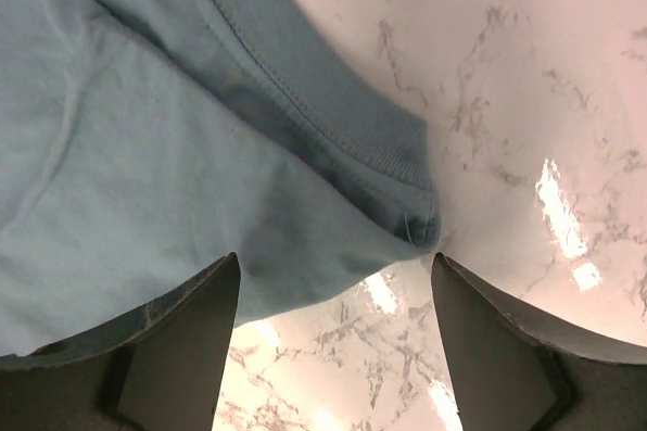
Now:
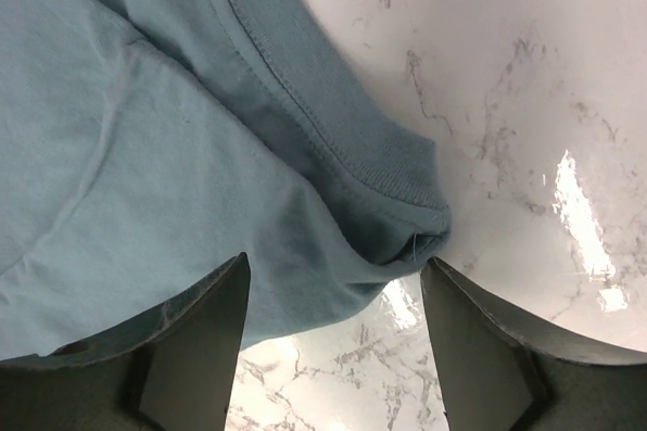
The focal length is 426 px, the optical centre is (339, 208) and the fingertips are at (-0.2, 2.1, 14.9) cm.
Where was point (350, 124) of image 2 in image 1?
[333, 99]
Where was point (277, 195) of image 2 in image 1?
[259, 171]
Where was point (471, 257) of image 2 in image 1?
[449, 230]
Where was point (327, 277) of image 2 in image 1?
[309, 256]
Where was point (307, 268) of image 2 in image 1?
[289, 248]
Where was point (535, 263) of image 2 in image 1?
[511, 233]
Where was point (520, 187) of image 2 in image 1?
[495, 158]
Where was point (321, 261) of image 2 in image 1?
[304, 239]
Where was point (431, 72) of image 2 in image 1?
[404, 42]
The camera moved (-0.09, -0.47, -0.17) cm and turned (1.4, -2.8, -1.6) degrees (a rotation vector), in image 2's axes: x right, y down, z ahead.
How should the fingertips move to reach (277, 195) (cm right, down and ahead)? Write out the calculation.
In image 1: (259, 171)
Lens distortion: too large to triangulate
Estimated depth: about 15.1 cm
Right of the camera = (x - centre x) * depth / focal length = (277 - 339) * 15.1 / 426 = -2.2 cm
Down from the camera = (y - centre y) * depth / focal length = (195 - 208) * 15.1 / 426 = -0.5 cm
From the fingertips = (right, down, depth) - fingertips = (-2.2, -0.5, 15.1) - (-0.2, 2.1, 14.9) = (-2.0, -2.6, 0.2) cm
Would closing now pinch that exact spot? no
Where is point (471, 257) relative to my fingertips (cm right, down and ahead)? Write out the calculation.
In image 1: (449, 230)
Lens distortion: small
Without the rotation = (449, 230) rotated by (-1.4, 2.8, 1.6) degrees = (471, 244)
Disparity in y = 244 - 257 = -13 px
Pixels from centre = 244 - 208 = 36 px
Depth = (focal length * move down - pixels from centre * move ahead) / disparity = (426 * (-0.47) - 36 * (-0.17)) / (-13) = (-200.22 - (-6.12)) / (-13) = -194.1 / (-13) = 14.9 cm
Right of the camera = (x - centre x) * depth / focal length = (471 - 339) * 14.9 / 426 = 4.6 cm
Down from the camera = (y - centre y) * depth / focal length = (257 - 208) * 14.9 / 426 = 1.7 cm
From the fingertips = (right, down, depth) - fingertips = (4.6, 1.7, 14.9) - (-0.2, 2.1, 14.9) = (4.8, -0.4, 0.0) cm
Would closing now pinch that exact spot? maybe
